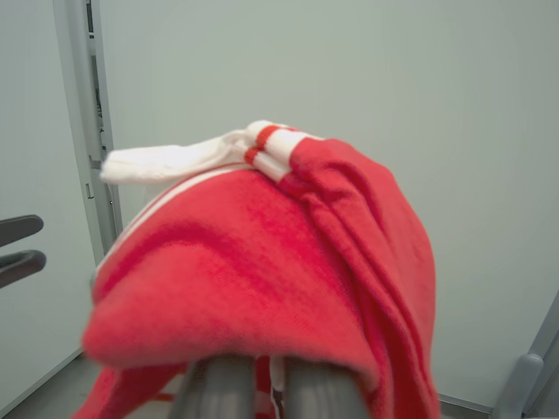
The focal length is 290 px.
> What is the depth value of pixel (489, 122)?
18.4in
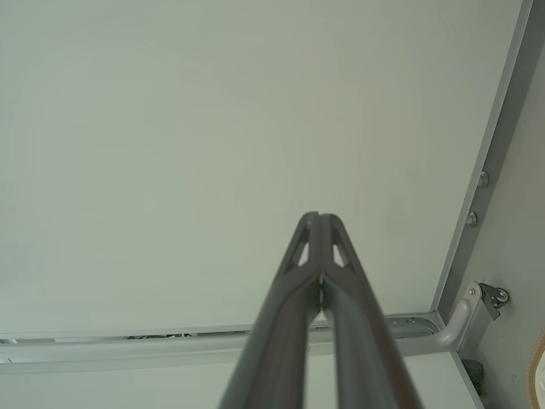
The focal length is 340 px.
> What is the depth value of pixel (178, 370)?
30.4in
